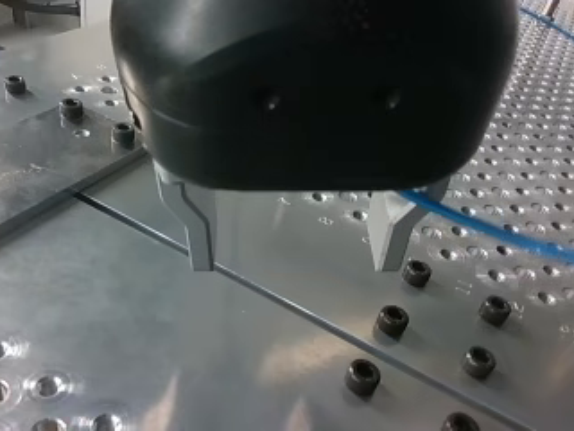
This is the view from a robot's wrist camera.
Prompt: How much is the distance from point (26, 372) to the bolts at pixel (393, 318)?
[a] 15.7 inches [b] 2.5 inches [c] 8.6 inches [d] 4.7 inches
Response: [d] 4.7 inches

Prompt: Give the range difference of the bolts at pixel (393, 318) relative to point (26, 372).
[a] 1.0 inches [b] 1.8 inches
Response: [b] 1.8 inches

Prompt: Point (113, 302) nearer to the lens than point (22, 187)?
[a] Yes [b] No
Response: [a] Yes

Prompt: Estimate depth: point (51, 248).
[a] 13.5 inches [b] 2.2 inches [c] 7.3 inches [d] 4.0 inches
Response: [c] 7.3 inches

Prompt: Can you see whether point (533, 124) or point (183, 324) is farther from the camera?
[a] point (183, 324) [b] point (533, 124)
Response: [b] point (533, 124)

